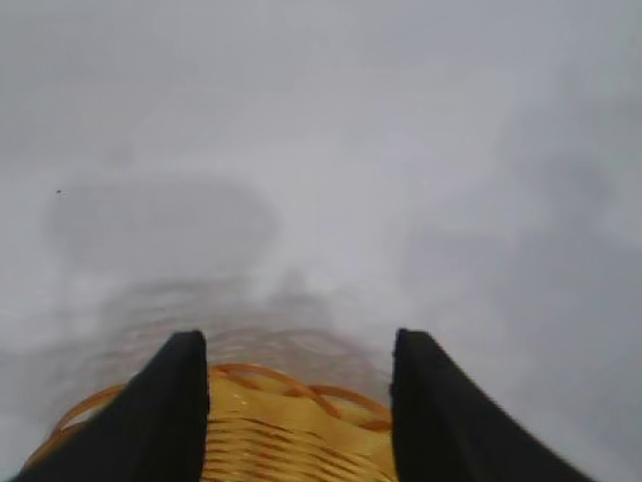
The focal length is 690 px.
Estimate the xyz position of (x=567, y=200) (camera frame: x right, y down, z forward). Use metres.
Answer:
(0.106, -0.017, 0.302)

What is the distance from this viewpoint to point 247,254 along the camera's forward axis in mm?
293

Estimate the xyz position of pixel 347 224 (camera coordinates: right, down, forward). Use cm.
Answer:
(1.1, -0.7, 29.7)

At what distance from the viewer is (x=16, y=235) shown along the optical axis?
0.287m

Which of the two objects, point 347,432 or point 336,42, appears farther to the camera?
point 336,42

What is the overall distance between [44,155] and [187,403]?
0.725 feet

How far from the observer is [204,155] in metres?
0.296

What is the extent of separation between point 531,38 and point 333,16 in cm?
8.9

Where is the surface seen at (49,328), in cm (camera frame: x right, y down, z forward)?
(-11.2, 3.6, 28.5)

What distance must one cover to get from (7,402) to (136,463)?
231mm

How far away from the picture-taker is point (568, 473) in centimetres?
8.0

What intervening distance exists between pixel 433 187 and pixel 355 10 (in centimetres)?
8.7

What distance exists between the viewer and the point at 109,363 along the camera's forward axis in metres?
0.285

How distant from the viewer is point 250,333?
0.290 meters

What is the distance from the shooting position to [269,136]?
299 mm

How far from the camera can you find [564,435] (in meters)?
0.289

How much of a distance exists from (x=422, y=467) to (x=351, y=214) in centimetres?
19.8

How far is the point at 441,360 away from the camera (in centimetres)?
10.9

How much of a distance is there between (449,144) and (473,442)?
23.0 cm

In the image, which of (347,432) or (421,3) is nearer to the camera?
(347,432)
